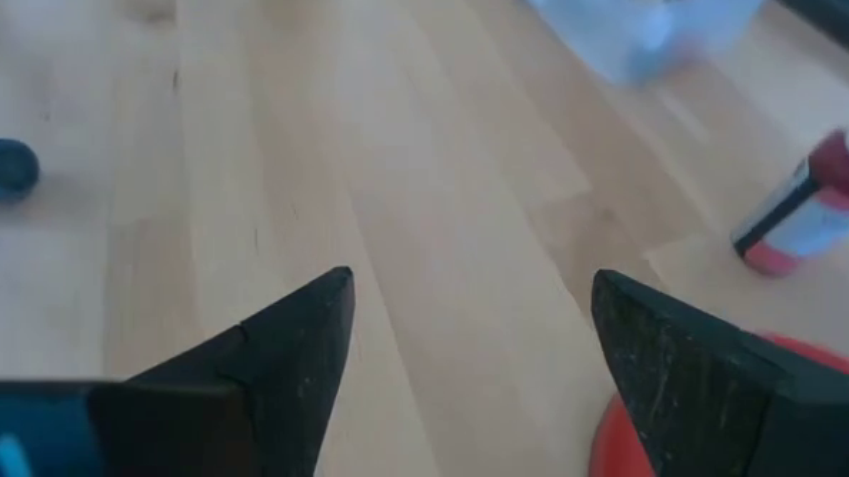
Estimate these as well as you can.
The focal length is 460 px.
Input: left/right distance from the fingertips to the small dark food coloring bottle near (7, 169)
A: left 26.2 cm B: right 26.2 cm
Output: A: left 26.2 cm
Input: Where along the depth axis is the small dark food coloring bottle near (7, 169), counting from the camera?
A: 40.8 cm B: 27.0 cm
Output: B: 27.0 cm
